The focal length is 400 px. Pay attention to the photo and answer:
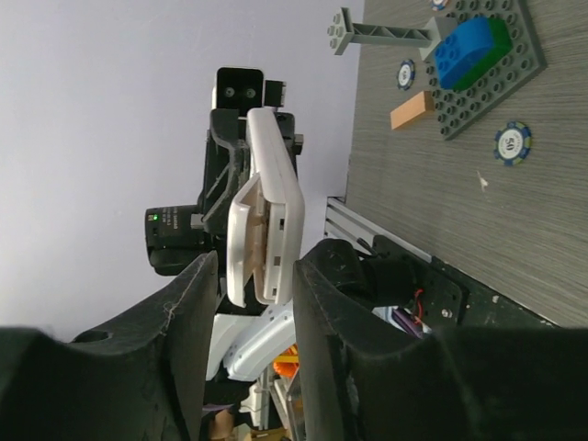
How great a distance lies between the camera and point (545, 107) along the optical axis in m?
0.348

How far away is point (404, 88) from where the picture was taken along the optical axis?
540mm

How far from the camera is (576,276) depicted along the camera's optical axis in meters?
0.325

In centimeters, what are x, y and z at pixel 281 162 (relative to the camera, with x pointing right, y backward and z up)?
(-0.6, -17.1, 2.5)

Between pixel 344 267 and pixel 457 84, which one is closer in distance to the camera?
pixel 457 84

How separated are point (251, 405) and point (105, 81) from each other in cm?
115.4

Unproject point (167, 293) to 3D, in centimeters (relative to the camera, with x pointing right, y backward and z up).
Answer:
(-3.3, -10.2, -1.9)

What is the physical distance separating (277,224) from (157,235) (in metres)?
0.232

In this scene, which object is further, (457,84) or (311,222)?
(311,222)

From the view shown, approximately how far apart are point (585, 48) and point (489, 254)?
191 millimetres

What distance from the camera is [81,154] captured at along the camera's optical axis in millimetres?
652

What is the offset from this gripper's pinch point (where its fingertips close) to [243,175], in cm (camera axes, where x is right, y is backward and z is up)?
(-1.2, -6.6, 4.1)

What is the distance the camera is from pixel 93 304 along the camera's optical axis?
2.394 ft

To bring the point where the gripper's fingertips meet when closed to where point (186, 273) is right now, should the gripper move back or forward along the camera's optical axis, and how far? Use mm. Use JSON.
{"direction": "back", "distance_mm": 28}

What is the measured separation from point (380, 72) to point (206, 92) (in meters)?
0.292

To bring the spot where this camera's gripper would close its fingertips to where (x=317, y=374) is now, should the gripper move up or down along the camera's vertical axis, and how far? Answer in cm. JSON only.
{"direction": "down", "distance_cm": 1.7}

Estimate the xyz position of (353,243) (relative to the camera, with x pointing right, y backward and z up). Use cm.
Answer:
(10.1, -70.2, -3.9)

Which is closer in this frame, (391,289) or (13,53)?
(391,289)

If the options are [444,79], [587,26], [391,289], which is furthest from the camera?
[391,289]

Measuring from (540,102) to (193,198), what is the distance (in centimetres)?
54.8

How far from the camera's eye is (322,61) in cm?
72.2

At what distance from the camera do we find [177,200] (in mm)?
720

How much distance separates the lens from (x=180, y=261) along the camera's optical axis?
362 mm

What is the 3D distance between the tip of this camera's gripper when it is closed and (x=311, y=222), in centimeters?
66.8

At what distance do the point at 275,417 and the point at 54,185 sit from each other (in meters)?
1.101

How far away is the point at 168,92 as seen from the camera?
66.4cm

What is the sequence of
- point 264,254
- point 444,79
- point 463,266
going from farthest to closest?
point 463,266, point 444,79, point 264,254
